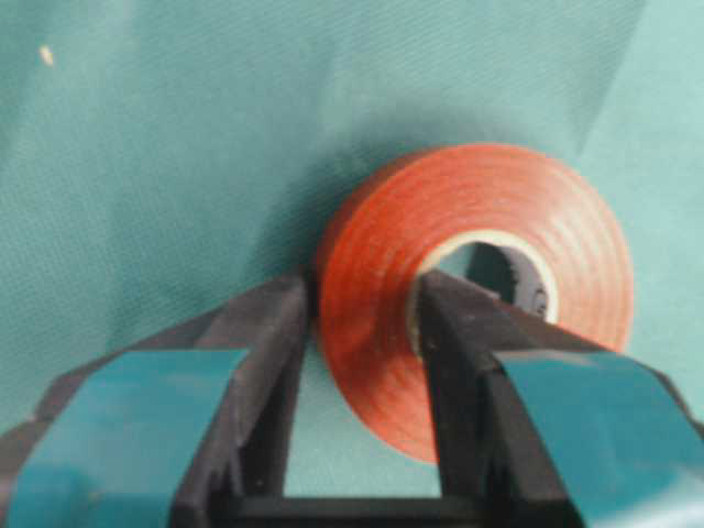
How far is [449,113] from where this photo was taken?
0.163 meters

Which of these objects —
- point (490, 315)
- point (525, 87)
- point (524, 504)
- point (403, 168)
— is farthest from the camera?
point (525, 87)

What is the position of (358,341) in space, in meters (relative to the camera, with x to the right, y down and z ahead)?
(0.004, 0.017, 0.147)

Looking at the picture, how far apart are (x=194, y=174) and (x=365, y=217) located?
0.128 ft

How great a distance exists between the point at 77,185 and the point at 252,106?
0.040 meters

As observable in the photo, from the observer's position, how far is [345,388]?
14.8 cm

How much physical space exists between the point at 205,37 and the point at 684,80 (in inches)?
4.66

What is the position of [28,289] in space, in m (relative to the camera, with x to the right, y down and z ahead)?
(-0.066, 0.006, 0.148)

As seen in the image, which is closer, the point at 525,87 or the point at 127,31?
the point at 127,31

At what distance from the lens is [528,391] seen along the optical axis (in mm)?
86

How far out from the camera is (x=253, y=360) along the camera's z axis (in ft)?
0.323

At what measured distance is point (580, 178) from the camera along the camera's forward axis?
0.489 feet

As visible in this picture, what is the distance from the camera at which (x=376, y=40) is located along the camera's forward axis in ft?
0.511

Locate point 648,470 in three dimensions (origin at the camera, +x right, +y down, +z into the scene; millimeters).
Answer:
(31, 21, 70)

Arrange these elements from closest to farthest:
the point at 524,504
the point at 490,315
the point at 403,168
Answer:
the point at 524,504 < the point at 490,315 < the point at 403,168

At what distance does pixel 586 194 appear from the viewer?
5.89 inches

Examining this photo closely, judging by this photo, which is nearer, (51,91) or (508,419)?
(508,419)

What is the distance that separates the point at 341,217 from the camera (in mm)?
151

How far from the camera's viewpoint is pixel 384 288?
0.480ft

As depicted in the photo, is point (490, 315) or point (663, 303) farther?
point (663, 303)

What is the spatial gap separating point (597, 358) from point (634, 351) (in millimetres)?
105

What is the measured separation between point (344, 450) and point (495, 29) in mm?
106

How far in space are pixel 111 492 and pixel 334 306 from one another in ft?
0.261
